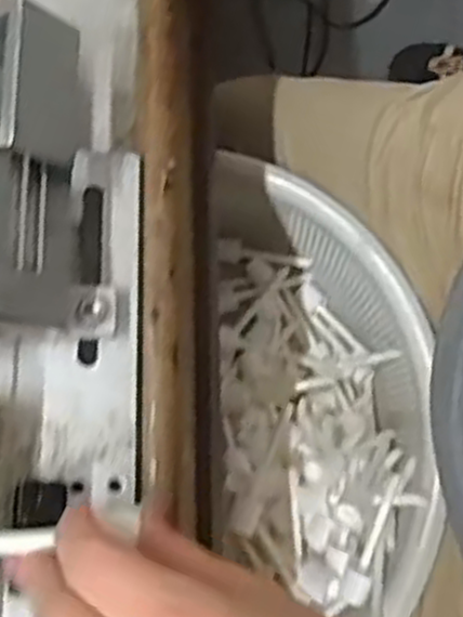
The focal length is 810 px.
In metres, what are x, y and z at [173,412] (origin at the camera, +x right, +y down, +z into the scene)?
(-0.024, 0.042, 0.372)

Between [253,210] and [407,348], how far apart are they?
148mm

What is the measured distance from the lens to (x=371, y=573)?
527 mm

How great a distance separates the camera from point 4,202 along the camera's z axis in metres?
0.30

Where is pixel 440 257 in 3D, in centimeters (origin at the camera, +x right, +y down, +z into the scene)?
(13.4, -3.3, 51.6)

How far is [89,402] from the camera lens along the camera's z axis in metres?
0.36

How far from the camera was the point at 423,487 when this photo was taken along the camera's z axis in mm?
516

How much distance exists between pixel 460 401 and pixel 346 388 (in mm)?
201

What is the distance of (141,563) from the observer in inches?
10.35

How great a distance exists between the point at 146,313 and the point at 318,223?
22.0 centimetres

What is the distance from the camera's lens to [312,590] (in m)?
0.55

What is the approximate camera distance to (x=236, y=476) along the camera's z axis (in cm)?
55.1

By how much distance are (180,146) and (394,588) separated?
30.0 cm

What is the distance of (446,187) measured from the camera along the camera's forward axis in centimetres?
50.8

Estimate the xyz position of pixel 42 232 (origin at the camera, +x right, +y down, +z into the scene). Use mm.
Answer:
(-71, -30, 317)

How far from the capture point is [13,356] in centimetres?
35.1
